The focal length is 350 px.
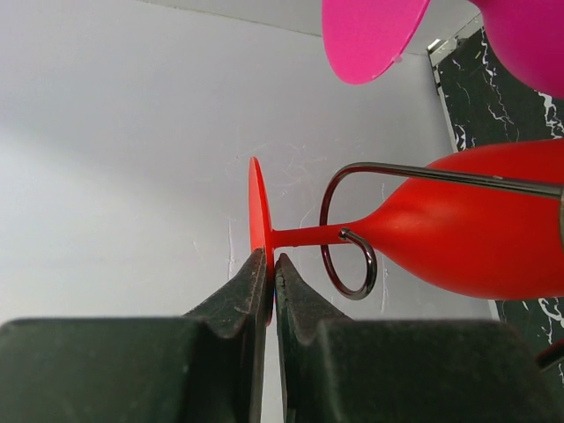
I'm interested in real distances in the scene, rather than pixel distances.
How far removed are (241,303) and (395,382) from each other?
6.0 centimetres

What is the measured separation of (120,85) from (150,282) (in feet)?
0.684

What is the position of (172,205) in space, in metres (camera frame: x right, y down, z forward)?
(-0.106, -0.008, 0.354)

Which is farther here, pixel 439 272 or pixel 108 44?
pixel 108 44

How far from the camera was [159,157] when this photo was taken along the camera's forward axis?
1.183 ft

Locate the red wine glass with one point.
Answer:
(458, 229)

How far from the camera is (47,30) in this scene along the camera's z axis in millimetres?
349

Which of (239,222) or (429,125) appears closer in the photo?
(239,222)

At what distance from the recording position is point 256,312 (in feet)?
0.278

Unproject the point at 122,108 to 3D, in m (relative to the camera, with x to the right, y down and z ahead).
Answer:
(-0.159, -0.110, 0.358)

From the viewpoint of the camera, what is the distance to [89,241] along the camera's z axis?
12.61 inches

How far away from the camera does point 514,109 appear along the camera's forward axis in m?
0.403

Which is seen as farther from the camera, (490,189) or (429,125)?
(429,125)

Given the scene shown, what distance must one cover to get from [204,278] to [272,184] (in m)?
0.131

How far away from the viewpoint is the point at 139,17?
388 millimetres

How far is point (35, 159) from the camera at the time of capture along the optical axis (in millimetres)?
320

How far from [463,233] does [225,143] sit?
0.974ft

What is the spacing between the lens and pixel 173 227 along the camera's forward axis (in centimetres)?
34.9
